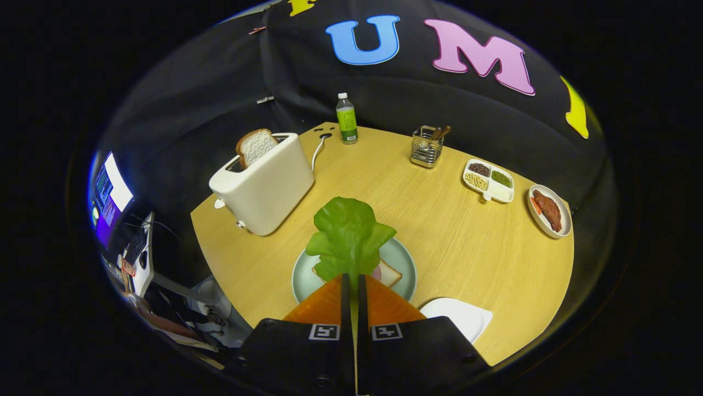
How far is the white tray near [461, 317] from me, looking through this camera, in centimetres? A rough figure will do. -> Somewhere near 20 centimetres.
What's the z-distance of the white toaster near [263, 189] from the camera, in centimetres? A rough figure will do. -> It's about 31 centimetres away.
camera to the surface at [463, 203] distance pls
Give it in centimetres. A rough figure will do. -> Looks like 37 centimetres.
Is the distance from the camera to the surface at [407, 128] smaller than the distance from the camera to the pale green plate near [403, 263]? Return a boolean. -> false
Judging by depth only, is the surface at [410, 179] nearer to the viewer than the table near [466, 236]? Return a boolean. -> false
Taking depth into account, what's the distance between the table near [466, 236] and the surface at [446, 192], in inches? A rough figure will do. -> 6 inches
